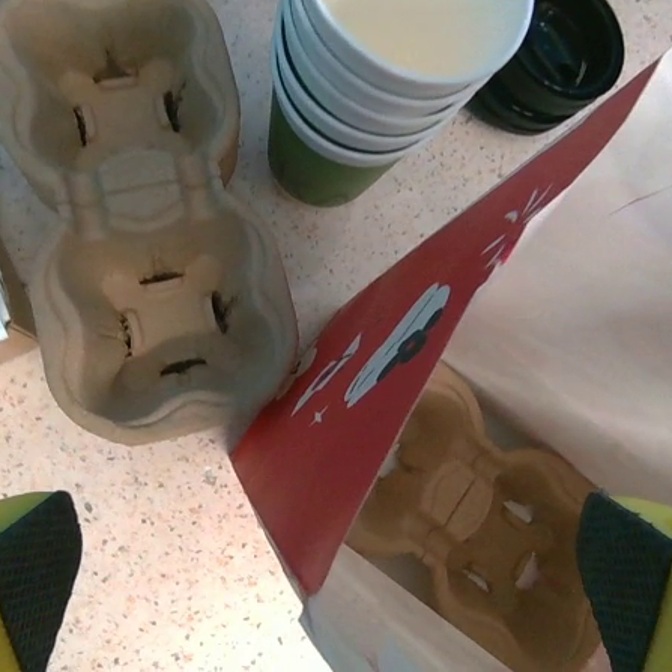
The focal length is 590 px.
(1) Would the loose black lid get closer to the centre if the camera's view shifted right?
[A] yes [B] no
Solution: A
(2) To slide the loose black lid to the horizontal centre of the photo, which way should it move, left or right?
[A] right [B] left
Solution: B
